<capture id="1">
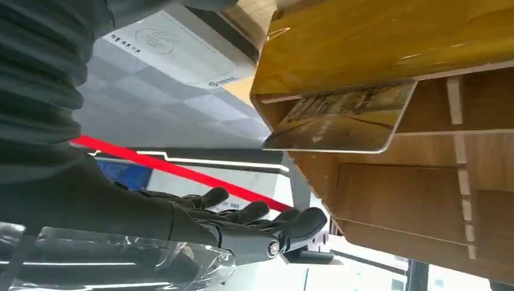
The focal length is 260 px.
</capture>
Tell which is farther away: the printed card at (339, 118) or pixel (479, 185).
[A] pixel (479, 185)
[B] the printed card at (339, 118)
[A]
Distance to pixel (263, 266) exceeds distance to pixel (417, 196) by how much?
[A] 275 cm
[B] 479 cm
[A]
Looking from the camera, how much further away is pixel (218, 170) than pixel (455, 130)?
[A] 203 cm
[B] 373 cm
[B]
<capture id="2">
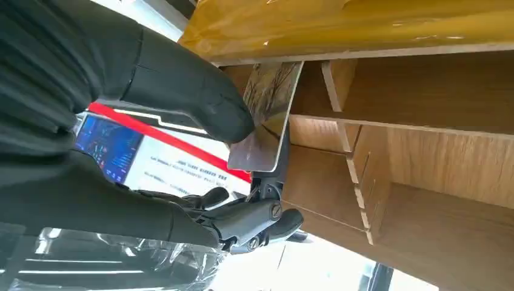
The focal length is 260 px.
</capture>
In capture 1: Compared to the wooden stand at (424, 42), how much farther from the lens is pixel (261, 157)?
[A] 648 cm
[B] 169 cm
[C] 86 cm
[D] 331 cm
[D]
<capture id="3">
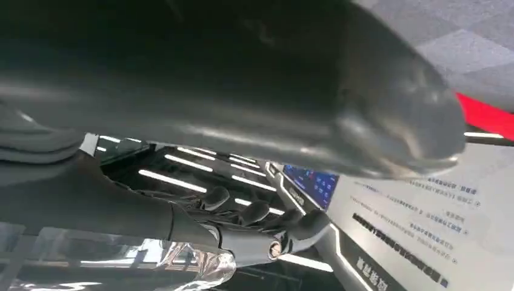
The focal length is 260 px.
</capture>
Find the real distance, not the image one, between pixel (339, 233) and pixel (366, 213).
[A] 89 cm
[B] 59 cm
[B]
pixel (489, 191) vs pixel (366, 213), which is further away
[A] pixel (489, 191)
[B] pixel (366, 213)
[B]
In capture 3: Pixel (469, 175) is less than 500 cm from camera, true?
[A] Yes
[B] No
[A]
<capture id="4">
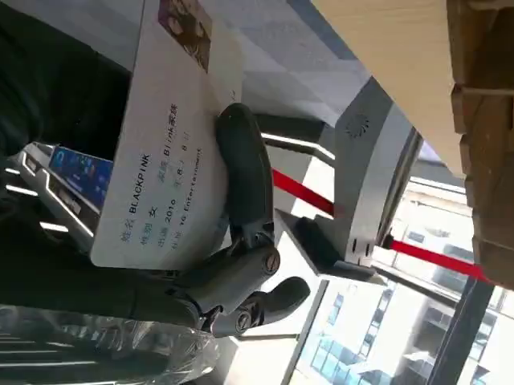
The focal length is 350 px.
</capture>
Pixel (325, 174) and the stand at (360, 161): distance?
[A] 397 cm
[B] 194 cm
[B]
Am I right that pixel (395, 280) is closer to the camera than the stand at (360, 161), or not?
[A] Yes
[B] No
[B]
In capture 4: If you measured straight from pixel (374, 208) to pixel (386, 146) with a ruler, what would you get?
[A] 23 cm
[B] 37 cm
[A]
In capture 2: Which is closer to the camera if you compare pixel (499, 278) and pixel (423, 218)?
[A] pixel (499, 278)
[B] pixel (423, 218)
[A]
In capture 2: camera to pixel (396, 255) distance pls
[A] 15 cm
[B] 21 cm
[B]
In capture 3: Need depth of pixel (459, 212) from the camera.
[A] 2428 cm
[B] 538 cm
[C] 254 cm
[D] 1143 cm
[C]
